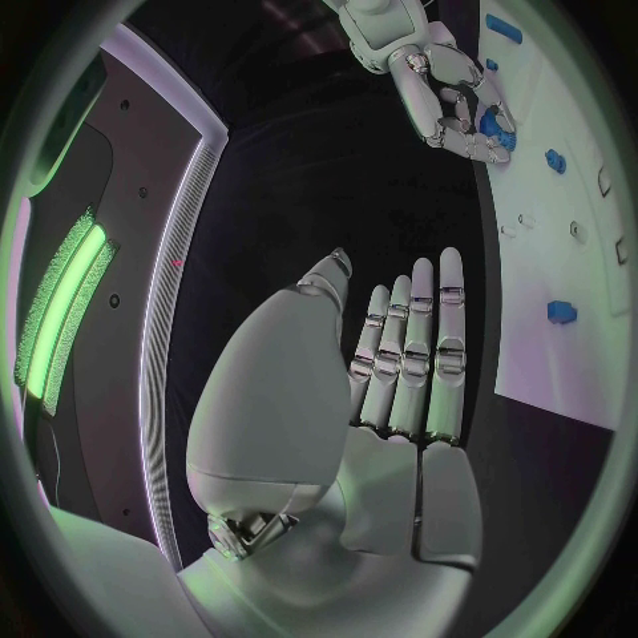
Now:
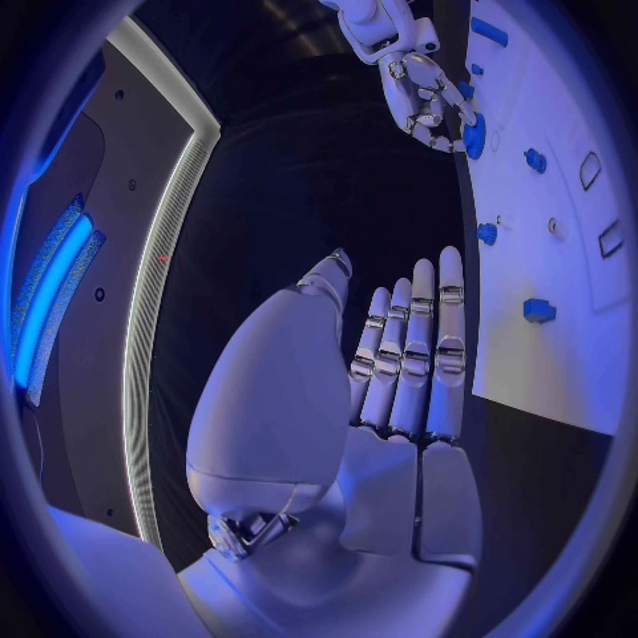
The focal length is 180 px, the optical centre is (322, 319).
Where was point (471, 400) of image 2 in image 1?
[491, 399]
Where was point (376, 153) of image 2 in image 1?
[388, 149]
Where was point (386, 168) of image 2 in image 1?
[398, 164]
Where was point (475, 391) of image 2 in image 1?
[497, 390]
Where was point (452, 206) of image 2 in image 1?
[466, 201]
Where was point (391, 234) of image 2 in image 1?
[406, 231]
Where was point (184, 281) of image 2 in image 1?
[198, 284]
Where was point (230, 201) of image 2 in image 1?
[242, 203]
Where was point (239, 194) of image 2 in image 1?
[251, 196]
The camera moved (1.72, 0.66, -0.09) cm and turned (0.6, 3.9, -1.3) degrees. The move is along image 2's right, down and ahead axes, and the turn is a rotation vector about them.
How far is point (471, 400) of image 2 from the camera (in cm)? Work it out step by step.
Same point in image 1: (491, 399)
Lens distortion: too large to triangulate
Depth ≈ 18.4 cm
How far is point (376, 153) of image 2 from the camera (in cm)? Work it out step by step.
Same point in image 1: (388, 149)
Lens distortion: too large to triangulate
Depth ≈ 64.5 cm
